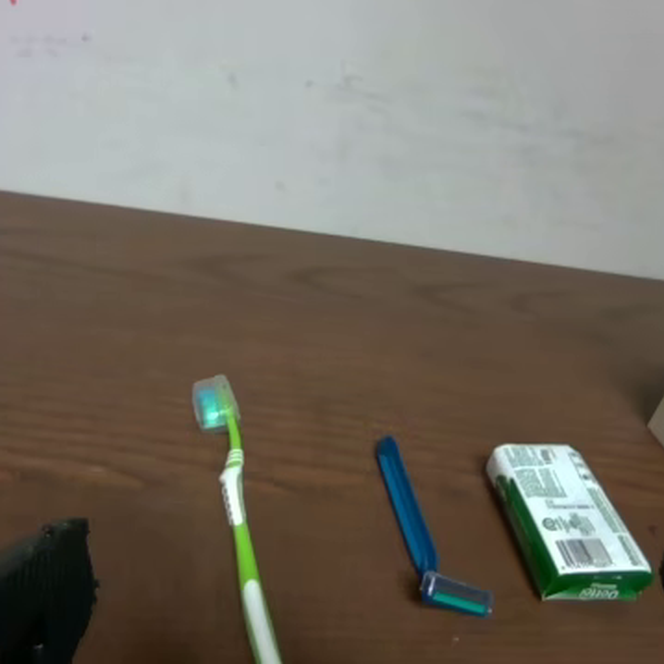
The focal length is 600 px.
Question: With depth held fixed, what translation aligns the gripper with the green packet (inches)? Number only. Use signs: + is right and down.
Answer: (+4.1, +5.9)

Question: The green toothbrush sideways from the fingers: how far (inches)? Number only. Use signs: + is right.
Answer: -3.4

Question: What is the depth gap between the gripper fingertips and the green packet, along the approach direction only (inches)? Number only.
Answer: 5.8

